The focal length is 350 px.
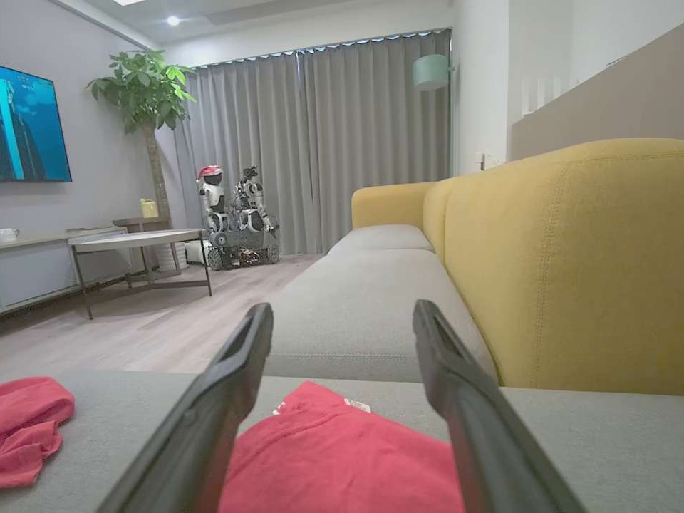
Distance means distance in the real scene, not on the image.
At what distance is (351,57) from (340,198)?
1.368m

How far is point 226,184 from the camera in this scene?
4.004 m

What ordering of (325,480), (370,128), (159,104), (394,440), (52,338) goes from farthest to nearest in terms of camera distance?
(370,128)
(159,104)
(52,338)
(394,440)
(325,480)

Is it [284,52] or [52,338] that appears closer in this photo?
[52,338]

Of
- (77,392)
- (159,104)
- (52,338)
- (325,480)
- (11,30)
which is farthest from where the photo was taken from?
(159,104)

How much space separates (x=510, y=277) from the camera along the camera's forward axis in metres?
0.595

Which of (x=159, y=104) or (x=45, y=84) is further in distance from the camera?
(x=159, y=104)

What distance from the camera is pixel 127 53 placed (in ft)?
11.005

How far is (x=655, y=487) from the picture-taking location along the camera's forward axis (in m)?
0.254

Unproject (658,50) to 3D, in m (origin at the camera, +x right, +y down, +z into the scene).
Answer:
(0.621, -0.404, 0.693)

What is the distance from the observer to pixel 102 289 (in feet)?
9.271

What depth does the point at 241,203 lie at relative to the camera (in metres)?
3.613

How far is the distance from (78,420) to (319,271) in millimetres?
867

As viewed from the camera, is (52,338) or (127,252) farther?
(127,252)

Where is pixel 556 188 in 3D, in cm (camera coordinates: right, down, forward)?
(30.8, -9.7, 51.3)

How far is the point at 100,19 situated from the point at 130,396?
382.6cm

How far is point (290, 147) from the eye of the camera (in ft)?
12.597

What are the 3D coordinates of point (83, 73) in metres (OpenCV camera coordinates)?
(-2.078, -1.473, 2.851)

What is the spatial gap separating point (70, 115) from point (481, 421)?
11.697 feet

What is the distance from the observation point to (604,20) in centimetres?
134.7

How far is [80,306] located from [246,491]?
2.807m

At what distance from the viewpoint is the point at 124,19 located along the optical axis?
3.306m

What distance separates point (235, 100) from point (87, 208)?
74.62 inches
